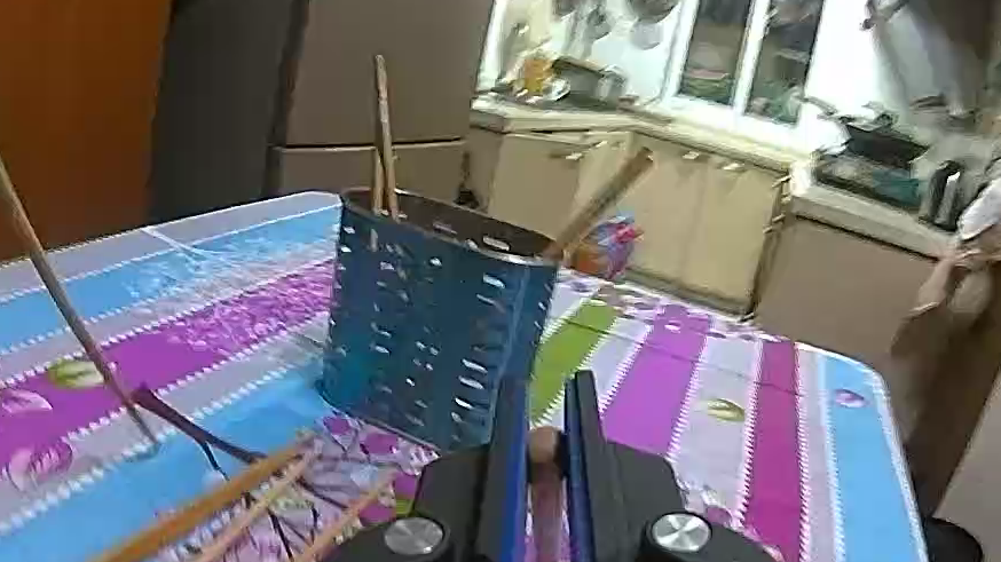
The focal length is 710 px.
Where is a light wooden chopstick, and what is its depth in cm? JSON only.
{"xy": [228, 493], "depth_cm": 33.5}
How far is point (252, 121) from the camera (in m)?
1.10
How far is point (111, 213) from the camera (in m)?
1.04
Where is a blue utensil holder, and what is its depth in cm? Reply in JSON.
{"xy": [443, 292], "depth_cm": 41.3}
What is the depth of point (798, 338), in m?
1.76
